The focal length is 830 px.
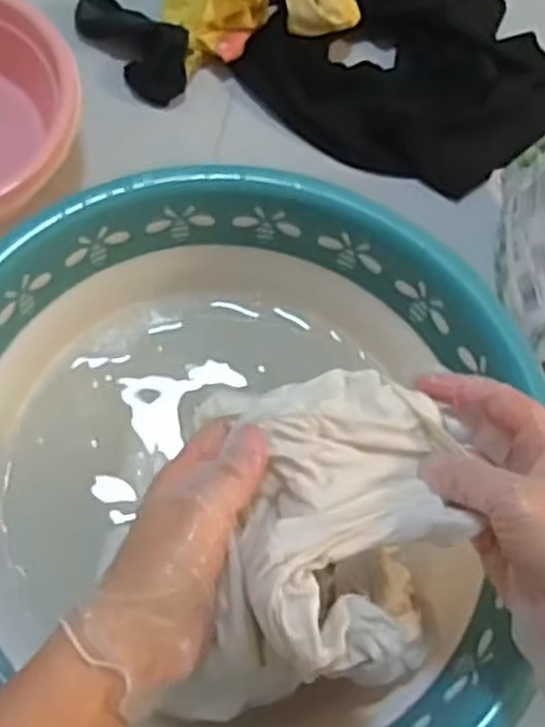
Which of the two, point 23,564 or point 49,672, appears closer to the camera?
point 49,672

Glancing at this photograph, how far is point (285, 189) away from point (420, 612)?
0.260 meters

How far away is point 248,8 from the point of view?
966 millimetres

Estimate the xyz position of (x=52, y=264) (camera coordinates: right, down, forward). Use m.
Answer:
(-0.138, -0.062, 0.506)

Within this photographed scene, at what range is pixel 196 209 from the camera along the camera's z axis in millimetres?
527

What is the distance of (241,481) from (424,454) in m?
0.097

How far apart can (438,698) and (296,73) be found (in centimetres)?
77.3

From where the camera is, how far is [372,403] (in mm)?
416

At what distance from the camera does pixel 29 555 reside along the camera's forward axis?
1.655 ft

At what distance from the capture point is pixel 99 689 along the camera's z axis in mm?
334

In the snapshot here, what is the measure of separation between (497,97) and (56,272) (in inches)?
25.61

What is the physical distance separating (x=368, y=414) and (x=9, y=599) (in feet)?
0.802

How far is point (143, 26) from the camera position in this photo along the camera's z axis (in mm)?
997

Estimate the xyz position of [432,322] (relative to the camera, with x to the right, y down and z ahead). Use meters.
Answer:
(0.099, -0.027, 0.532)

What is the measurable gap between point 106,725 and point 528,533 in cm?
19.5

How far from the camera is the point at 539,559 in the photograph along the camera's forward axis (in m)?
0.373

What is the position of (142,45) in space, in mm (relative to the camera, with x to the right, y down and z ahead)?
(-160, -391, 992)

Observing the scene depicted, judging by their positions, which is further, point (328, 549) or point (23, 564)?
point (23, 564)

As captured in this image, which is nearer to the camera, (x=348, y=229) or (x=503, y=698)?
(x=503, y=698)

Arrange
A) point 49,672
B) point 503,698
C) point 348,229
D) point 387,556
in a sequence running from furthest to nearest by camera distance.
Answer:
point 348,229, point 387,556, point 503,698, point 49,672

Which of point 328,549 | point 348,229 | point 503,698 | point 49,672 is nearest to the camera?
point 49,672

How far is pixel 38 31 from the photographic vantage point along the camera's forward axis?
88.0 cm

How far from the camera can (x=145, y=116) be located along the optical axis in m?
0.969
